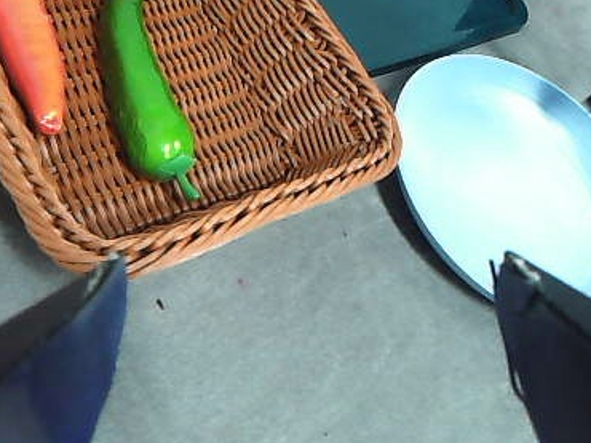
> would 46 cm of forward travel leave the gripper short of the green pepper
nope
> would 40 cm of forward travel leave the gripper short of the wicker basket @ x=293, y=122
nope
> Is the gripper currently to the right of the green pepper, so that it must move left?
yep
> Is the gripper more to the left than the wicker basket is?
nope
